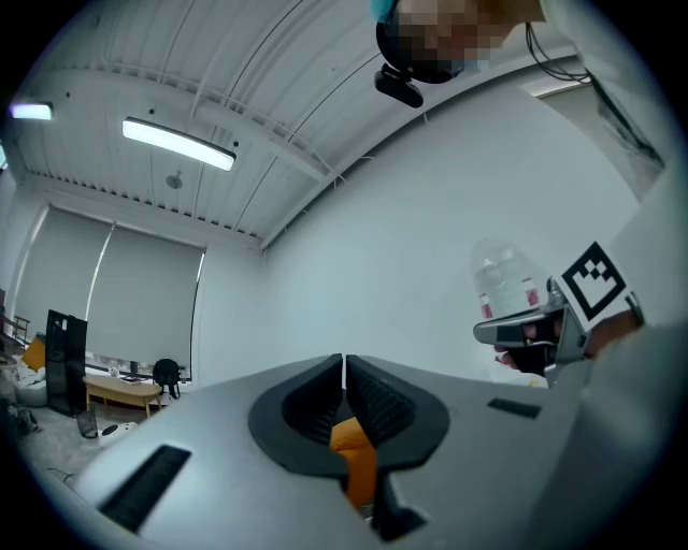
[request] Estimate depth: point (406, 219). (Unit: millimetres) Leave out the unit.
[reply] 1144
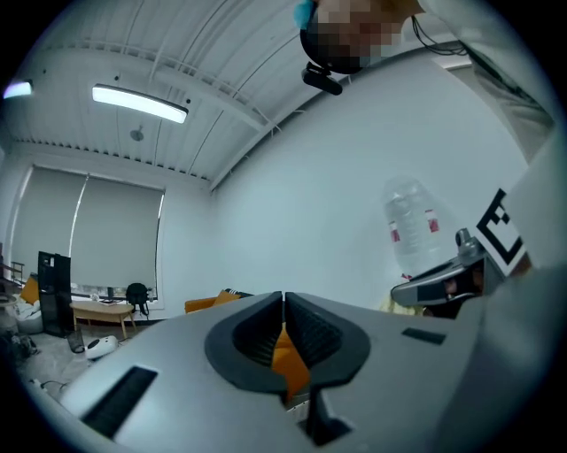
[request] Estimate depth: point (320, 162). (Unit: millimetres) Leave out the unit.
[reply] 1182
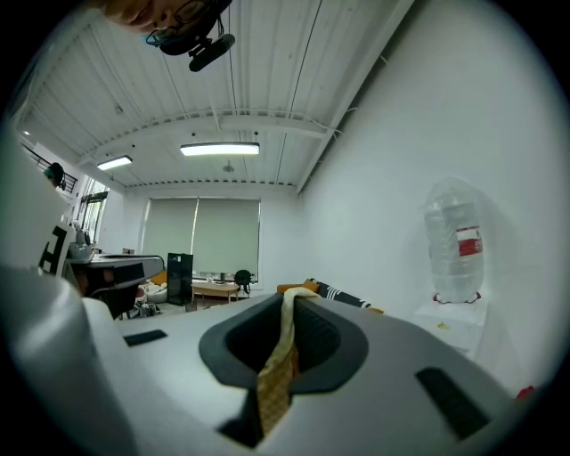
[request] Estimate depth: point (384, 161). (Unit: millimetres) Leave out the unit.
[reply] 971
